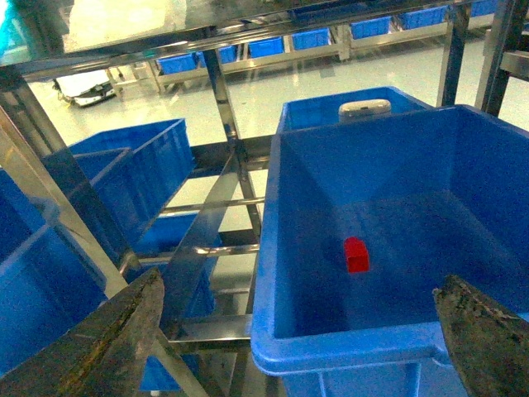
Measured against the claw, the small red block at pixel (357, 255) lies right.
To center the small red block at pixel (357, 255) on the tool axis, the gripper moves 117 mm to the right and 248 mm down.
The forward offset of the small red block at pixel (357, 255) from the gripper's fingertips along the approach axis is 320 mm.
